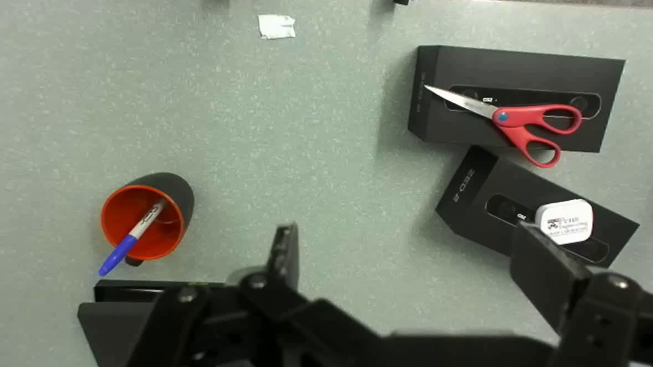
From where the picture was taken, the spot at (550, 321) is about 5.3 inches away.
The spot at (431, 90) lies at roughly 17.1 inches from the camera.
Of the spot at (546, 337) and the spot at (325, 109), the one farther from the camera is the spot at (546, 337).
